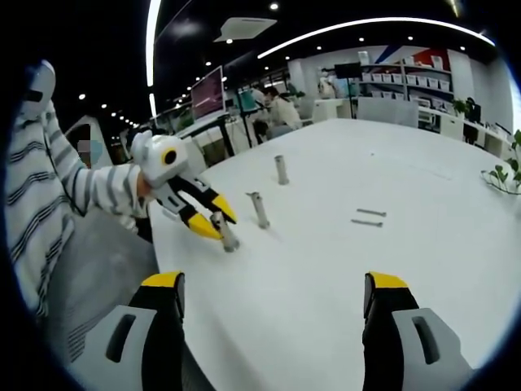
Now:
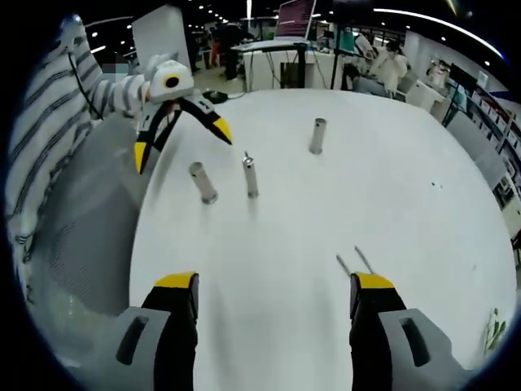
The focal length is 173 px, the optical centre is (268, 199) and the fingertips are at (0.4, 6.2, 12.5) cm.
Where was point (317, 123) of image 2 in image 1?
[277, 160]
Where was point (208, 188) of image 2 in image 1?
[231, 236]
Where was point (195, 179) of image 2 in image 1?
[219, 231]
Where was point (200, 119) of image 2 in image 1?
[198, 198]
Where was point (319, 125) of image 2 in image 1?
[280, 160]
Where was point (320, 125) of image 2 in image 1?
[280, 160]
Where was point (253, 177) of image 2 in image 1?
[262, 209]
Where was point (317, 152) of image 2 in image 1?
[286, 183]
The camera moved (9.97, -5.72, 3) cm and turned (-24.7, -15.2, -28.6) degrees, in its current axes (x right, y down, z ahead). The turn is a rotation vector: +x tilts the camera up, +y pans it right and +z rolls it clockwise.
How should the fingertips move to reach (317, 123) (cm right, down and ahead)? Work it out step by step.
In image 1: (277, 160)
Lens distortion: too large to triangulate
Depth by eye ≈ 25.3 cm
Right of the camera ≈ 7.8 cm
Down from the camera ≈ -12.2 cm
Offset = (right, down, depth) - fingertips = (7.8, -12.2, 25.3) - (0.4, 6.2, 12.5) = (7.4, -18.4, 12.8) cm
Between the fingers? no
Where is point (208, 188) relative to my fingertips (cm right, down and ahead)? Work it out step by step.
In image 1: (231, 236)
Lens distortion: small
Without the rotation = (231, 236) rotated by (24.7, 15.2, 28.6) degrees = (282, 152)
Disparity in x = 282 - 208 = 74 px
Pixels from centre = 282 - 268 = 14 px
Depth = (focal length × move right - pixels from centre × move ahead) / disparity = (173 × 9.97 - 14 × 3) / 74 = (1724.81 - 42) / 74 = 1682.81 / 74 = 22.7 cm
Right of the camera ≈ -8.2 cm
Down from the camera ≈ -1.5 cm
Offset = (right, down, depth) - fingertips = (-8.2, -1.5, 22.7) - (0.4, 6.2, 12.5) = (-8.6, -7.7, 10.2) cm
Between the fingers? no
